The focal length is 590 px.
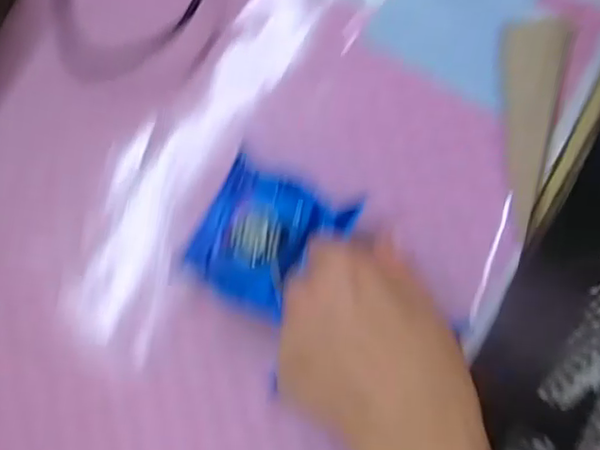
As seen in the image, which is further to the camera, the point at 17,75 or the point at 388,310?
the point at 17,75

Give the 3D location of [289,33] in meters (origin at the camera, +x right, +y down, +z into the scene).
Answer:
(-0.007, -0.128, 0.397)

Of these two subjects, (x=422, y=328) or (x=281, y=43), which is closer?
(x=422, y=328)

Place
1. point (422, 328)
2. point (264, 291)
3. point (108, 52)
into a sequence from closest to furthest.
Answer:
point (422, 328) → point (264, 291) → point (108, 52)

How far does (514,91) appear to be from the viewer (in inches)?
14.65

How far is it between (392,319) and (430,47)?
0.21 m

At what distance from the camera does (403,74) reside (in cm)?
37.6

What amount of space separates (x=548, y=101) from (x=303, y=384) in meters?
0.24

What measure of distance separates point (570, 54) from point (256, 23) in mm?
204

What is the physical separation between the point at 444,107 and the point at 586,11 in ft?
0.38

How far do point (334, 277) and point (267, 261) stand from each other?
0.07 meters

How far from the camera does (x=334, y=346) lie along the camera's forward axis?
24.5 cm

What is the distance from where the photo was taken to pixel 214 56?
1.297 ft

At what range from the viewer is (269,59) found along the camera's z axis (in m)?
0.39

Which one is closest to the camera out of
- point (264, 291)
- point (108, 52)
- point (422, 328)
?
point (422, 328)

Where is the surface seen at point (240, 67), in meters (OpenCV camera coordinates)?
(-0.040, -0.104, 0.393)

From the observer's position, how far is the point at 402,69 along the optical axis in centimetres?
37.7

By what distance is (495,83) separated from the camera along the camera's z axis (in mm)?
372

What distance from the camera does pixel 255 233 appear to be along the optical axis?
33.0cm

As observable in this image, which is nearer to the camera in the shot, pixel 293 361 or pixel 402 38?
pixel 293 361

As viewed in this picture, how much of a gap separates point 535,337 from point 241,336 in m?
0.29

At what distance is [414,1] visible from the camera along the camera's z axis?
38.8cm

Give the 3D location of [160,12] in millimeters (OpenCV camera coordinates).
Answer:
(-90, -137, 383)
